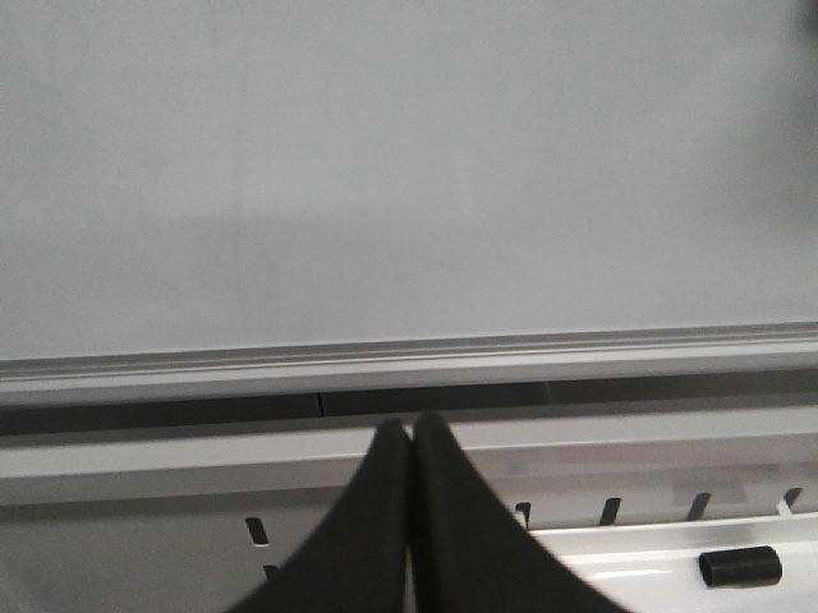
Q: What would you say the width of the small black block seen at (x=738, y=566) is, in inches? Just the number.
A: 0.6
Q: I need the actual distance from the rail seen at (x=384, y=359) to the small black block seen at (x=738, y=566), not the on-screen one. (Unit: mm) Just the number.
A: 171
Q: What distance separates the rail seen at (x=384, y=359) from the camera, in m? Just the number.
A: 0.234
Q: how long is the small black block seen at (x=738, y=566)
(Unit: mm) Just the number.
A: 33
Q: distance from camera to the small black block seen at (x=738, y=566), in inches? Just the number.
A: 10.2
